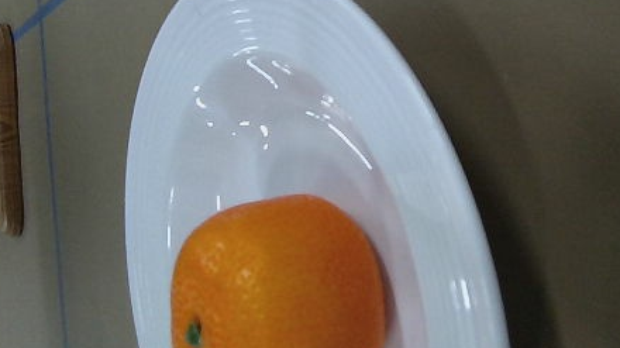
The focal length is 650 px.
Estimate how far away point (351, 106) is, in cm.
17.3
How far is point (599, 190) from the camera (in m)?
0.154
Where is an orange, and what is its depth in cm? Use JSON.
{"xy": [275, 283], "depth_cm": 17.8}
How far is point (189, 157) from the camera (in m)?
0.271
